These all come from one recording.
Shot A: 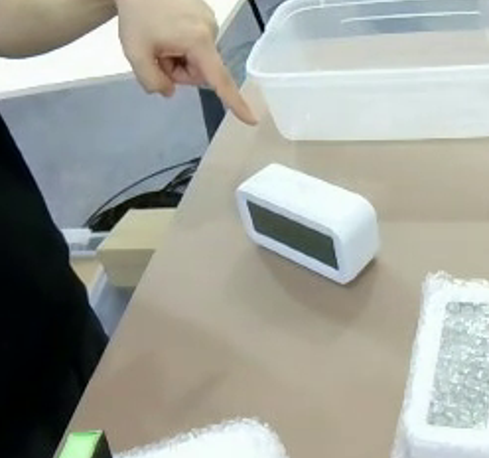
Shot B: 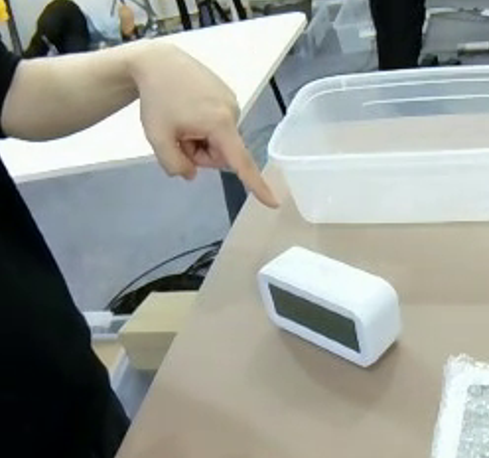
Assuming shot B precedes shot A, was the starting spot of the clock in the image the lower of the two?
Yes
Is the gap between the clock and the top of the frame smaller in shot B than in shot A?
No
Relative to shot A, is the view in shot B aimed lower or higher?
Higher
